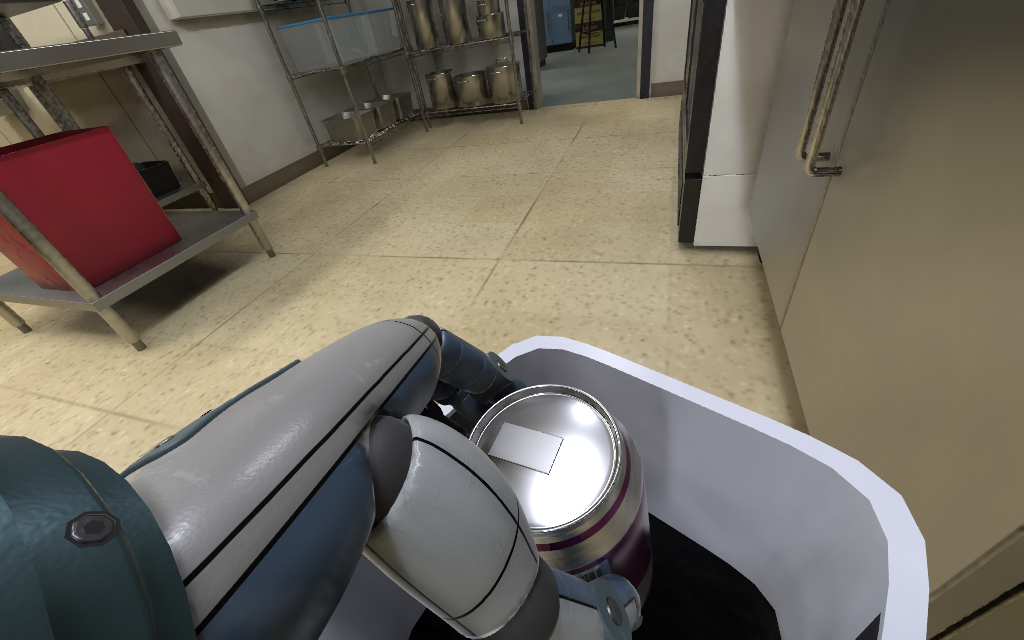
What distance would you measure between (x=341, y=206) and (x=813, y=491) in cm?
248.2

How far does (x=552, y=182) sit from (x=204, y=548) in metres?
2.197

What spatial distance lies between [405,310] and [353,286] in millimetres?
324

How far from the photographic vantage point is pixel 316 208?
2344mm

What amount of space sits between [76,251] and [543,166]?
1.990m

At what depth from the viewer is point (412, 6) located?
9.639ft

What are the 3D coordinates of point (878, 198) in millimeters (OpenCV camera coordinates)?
(450, -149, 499)

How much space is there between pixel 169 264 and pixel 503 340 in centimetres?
128.5

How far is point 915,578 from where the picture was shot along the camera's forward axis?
16.9cm

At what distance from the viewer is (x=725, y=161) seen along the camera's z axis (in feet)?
3.930

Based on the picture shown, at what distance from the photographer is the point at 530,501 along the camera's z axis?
0.129 meters

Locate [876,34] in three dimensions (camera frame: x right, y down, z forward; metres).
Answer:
(0.483, -0.378, 0.538)

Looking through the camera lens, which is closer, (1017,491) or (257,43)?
(1017,491)

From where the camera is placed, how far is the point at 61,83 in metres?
2.381

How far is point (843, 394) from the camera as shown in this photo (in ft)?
1.798

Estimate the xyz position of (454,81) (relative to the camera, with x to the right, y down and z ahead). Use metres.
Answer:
(-0.453, -1.879, 3.203)

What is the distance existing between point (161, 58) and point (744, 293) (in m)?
2.083

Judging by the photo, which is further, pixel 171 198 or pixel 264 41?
pixel 264 41

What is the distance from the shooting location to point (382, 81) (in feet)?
12.230

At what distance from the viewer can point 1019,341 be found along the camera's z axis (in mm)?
293

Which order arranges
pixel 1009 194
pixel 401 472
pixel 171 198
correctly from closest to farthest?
pixel 401 472, pixel 1009 194, pixel 171 198

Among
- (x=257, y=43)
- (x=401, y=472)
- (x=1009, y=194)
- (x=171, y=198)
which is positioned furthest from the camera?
(x=257, y=43)

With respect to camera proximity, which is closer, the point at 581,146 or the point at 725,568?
the point at 725,568
